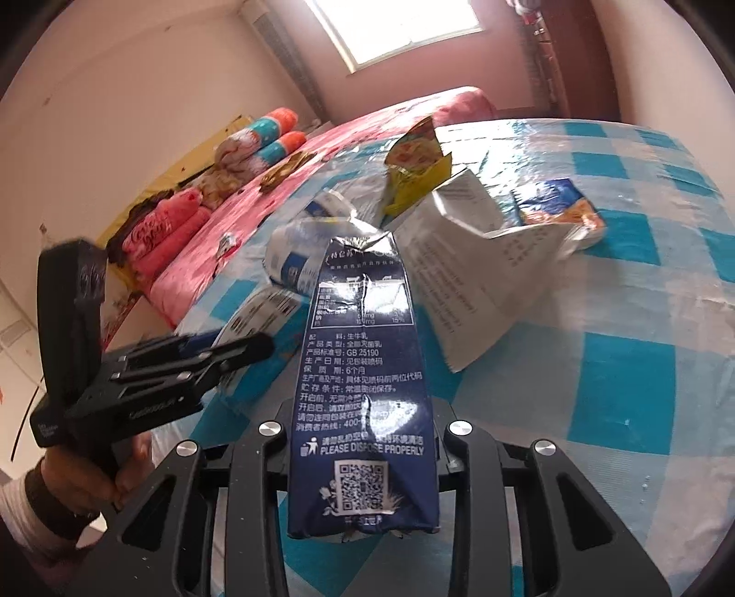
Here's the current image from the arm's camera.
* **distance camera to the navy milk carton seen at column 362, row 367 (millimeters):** 92
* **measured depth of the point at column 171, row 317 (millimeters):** 1001
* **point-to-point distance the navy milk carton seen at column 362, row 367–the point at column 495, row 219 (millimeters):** 133
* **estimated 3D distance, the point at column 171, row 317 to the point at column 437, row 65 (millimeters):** 2732
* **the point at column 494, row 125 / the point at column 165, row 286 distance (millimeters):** 1403
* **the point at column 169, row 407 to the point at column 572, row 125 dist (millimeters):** 475
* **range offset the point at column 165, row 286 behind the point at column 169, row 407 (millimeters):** 992
